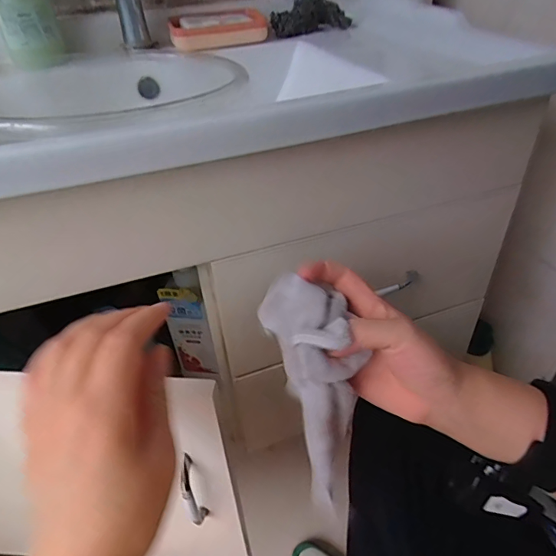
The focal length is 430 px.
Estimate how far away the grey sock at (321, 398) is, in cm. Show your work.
Edge pixels: (267, 291), (332, 503)
Physical size: about 15.7 cm
Apparent size = sqrt((332 - 267)^2 + (503 - 291)^2) = 222 px
Depth = focal length * physical size / apparent size = 430 * 15.7 / 222 = 30.4 cm
